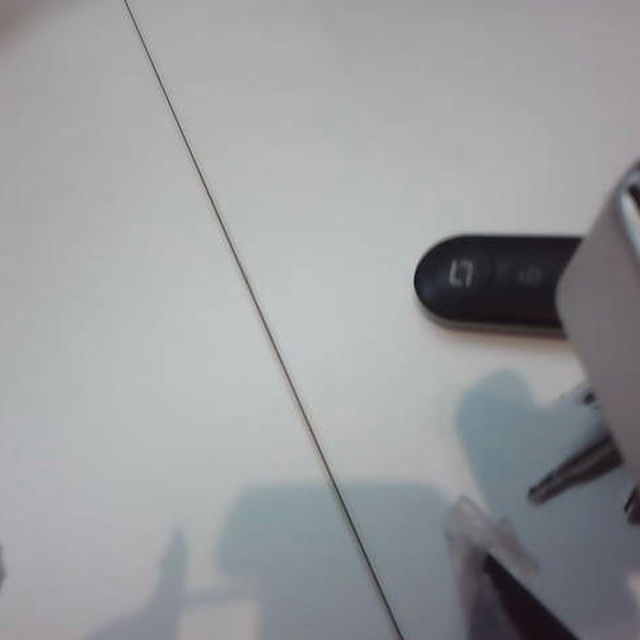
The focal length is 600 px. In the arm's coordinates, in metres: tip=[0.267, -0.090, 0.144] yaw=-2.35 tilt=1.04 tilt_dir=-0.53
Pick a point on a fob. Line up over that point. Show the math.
Fob: at (486, 280)
Spot straight below the gripper: (394, 606)
Offset right in the picture ≈ 0.044 m
Offset up in the picture ≈ 0.099 m
Picture right, in the arm's axes = (cos(yaw), sin(yaw)) = (cos(-2.35), sin(-2.35)) = (-0.703, -0.711)
Picture up, in the arm's axes = (-sin(yaw), cos(yaw)) = (0.711, -0.703)
Move = offset right × picture right + offset up × picture up = 0.044 × (-0.703, -0.711) + 0.099 × (0.711, -0.703) = (0.039, -0.101) m
Goal = tip + move = (0.267, -0.090) + (0.039, -0.101) = (0.306, -0.191) m
Length of the move = √(0.039² + (-0.101)²) = 0.108 m
Lined up before the move (within 0.02 m)? 0.108 ≥ 0.02, so no
